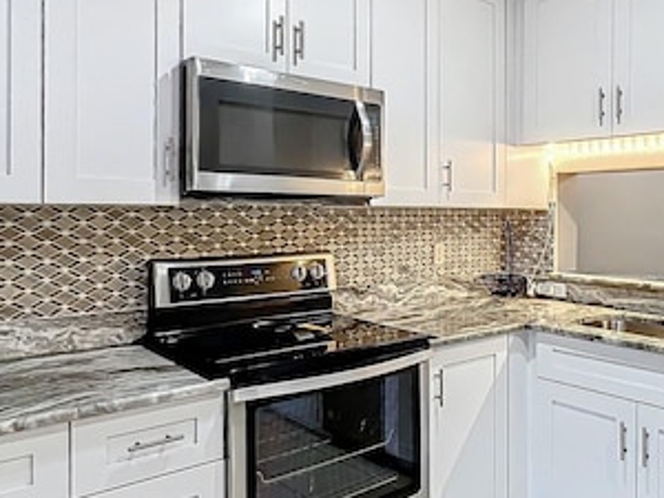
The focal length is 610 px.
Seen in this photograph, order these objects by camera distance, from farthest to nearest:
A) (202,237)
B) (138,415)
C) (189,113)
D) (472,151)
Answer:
(472,151), (202,237), (189,113), (138,415)

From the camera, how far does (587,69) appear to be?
8.71 feet

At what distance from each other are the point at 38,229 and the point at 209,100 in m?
0.69

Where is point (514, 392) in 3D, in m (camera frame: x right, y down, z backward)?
(0.77, 0.59, -2.54)

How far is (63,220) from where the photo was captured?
210cm

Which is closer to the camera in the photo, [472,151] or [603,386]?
[603,386]

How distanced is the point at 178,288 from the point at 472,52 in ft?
5.64

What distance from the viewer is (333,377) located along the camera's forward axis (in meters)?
1.90

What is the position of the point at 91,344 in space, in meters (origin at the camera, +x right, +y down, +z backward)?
(-0.78, 0.31, -2.11)

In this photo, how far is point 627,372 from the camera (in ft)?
7.18

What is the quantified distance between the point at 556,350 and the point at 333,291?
0.95 meters

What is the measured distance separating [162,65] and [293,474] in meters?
1.33

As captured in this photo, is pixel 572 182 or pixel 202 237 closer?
pixel 202 237

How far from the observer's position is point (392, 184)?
2.56 m

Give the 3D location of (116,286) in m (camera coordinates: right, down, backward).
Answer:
(-0.73, 0.12, -2.19)

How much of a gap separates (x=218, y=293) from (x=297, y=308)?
350mm

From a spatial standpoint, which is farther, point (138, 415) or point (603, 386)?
point (603, 386)

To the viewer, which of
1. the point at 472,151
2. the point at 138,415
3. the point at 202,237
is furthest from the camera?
the point at 472,151

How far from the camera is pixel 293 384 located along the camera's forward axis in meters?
1.82

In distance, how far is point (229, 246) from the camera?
244 centimetres

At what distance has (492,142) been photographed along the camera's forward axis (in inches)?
115

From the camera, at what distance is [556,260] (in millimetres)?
3181

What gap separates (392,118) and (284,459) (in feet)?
4.59
